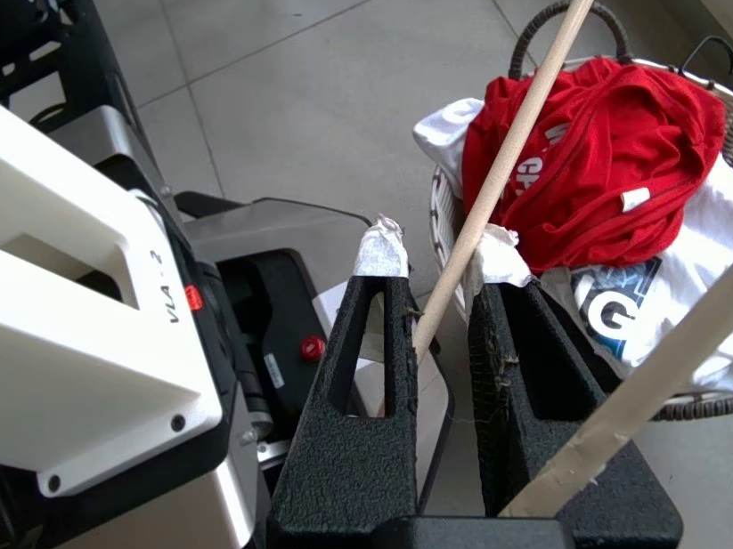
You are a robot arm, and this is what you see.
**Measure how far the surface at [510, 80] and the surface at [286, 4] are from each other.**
Around 31.7 in

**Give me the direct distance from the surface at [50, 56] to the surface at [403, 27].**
Around 29.1 in

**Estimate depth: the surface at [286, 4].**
Around 48.8 in

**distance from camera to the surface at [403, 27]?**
Around 44.8 in

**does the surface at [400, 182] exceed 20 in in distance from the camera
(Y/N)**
Y

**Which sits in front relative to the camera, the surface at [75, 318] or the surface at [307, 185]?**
The surface at [75, 318]

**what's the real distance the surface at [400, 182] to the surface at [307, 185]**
Around 6.9 in

